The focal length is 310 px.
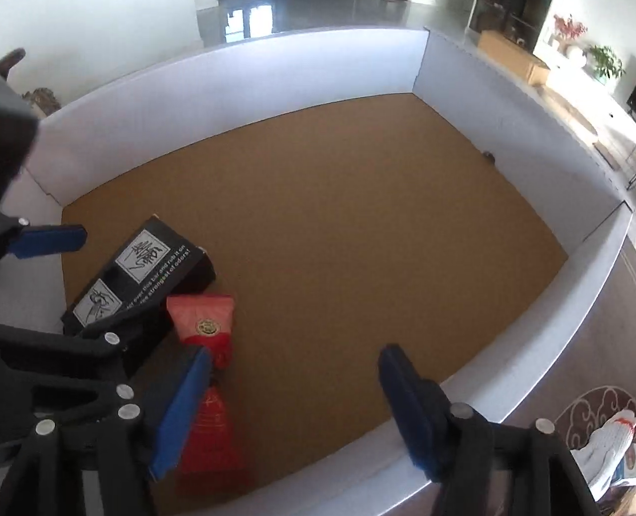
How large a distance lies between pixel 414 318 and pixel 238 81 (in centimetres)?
24.6

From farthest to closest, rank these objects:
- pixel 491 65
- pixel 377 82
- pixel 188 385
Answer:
pixel 377 82, pixel 491 65, pixel 188 385

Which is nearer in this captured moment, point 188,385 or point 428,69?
point 188,385

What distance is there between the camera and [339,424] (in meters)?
0.170

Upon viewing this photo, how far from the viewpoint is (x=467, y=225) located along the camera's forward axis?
10.37 inches

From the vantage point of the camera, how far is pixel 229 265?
0.723 feet

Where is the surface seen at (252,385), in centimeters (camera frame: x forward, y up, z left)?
(17.8, -7.9, 4.0)

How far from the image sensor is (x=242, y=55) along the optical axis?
0.218 metres

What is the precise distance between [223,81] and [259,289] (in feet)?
0.597

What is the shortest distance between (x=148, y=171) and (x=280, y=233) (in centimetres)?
14.5

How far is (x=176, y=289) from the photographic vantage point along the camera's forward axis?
173mm

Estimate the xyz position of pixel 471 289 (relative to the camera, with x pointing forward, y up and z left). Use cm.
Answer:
(23.1, -2.5, -12.6)

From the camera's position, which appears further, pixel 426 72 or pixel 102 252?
pixel 426 72

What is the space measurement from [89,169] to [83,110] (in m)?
0.062

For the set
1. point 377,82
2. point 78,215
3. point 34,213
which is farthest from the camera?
point 377,82

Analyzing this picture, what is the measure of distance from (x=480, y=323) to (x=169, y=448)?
22.7cm

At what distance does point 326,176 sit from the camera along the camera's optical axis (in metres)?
0.276

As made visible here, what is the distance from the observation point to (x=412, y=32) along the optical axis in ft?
0.880

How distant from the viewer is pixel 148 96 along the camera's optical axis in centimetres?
20.1

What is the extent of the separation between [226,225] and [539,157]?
313 mm

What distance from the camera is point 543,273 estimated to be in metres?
0.245

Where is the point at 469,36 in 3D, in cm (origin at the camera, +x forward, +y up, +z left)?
(215.3, 214.1, -151.1)

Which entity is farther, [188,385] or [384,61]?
[384,61]
